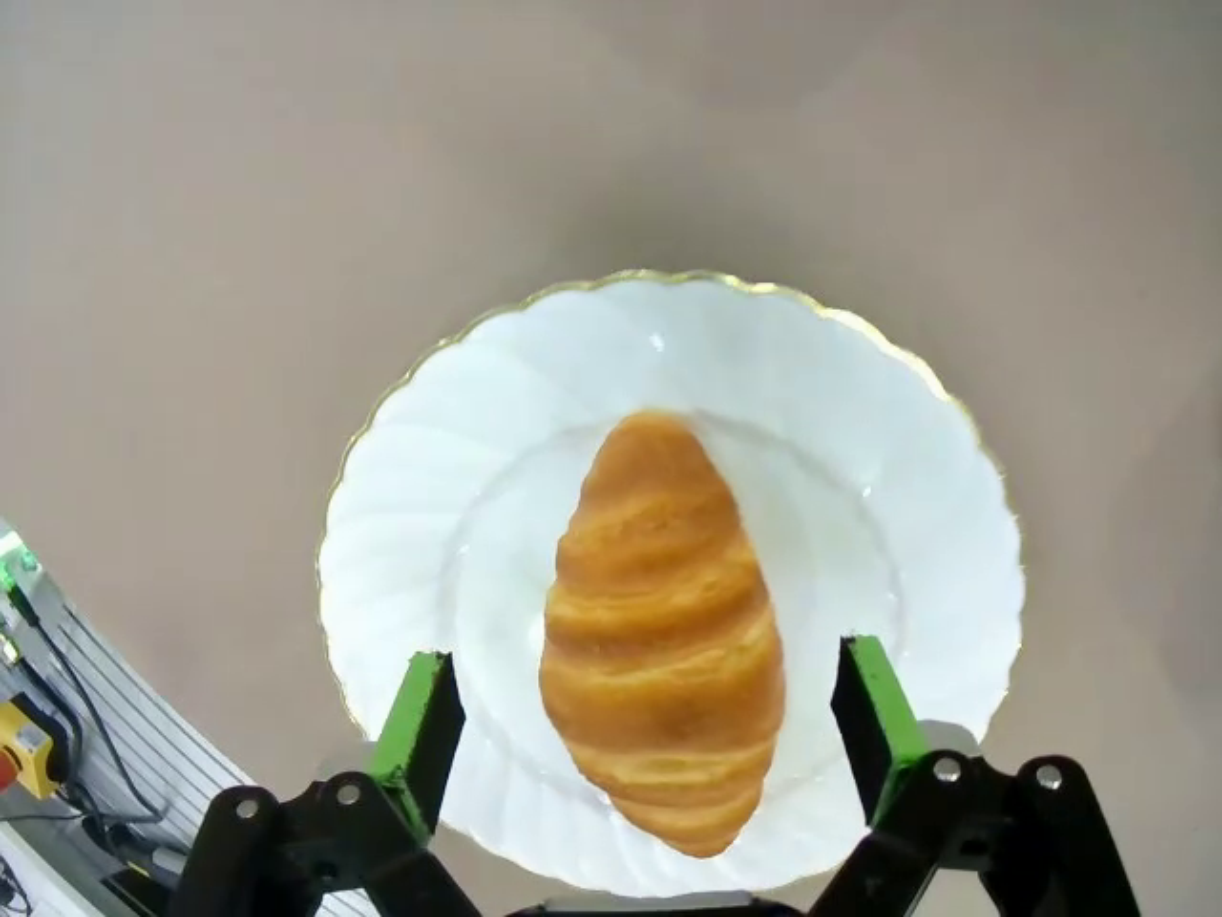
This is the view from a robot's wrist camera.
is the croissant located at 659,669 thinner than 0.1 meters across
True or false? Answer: true
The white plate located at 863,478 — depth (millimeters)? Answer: 181
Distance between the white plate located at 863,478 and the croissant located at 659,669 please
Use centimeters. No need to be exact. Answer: 8
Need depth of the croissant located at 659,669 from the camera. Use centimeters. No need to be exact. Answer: 17
